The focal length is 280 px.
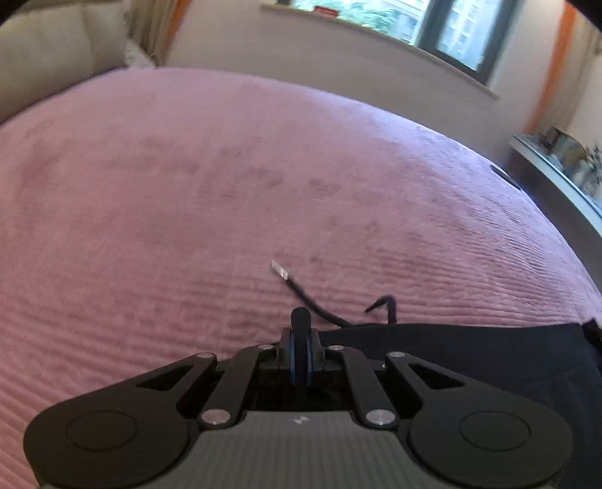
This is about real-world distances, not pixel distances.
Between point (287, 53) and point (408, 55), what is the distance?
728 millimetres

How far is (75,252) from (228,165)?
0.195 metres

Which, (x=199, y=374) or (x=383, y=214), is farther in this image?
(x=383, y=214)

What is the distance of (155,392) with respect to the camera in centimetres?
6.4

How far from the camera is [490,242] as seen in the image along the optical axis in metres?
0.360

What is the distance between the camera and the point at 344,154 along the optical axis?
42.1cm

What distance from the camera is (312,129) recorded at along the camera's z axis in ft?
1.568

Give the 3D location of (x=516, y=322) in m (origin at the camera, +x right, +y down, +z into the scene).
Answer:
(0.239, 0.064, 0.242)

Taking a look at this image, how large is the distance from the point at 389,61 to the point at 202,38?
1.103 meters

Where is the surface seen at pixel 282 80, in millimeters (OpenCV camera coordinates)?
(-106, -1072, 1387)

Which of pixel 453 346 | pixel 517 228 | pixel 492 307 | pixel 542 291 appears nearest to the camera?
pixel 453 346

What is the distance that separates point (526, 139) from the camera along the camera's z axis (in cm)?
136.5

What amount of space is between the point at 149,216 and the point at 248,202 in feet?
0.308

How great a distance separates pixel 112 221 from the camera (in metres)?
0.196

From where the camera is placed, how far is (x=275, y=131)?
421 mm

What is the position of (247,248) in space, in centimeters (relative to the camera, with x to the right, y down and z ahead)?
(-4.2, -1.2, 21.5)

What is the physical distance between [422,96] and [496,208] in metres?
1.356

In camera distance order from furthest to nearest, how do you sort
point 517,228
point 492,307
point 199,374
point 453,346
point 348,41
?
point 348,41, point 517,228, point 492,307, point 453,346, point 199,374

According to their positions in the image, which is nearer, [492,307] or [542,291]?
[492,307]

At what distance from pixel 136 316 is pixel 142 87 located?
650 millimetres

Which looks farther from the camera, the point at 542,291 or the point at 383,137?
the point at 383,137

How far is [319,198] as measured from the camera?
299 mm

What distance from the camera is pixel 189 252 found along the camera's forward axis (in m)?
0.197
